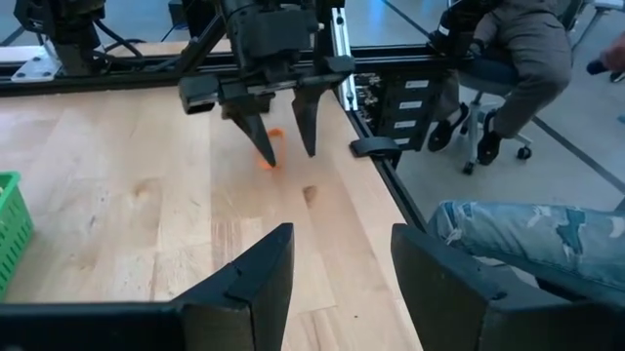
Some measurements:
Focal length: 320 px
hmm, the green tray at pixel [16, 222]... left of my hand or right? left
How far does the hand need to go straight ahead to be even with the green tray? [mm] 127 millimetres
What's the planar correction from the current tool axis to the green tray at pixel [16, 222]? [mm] 251 millimetres left, 64 millimetres down
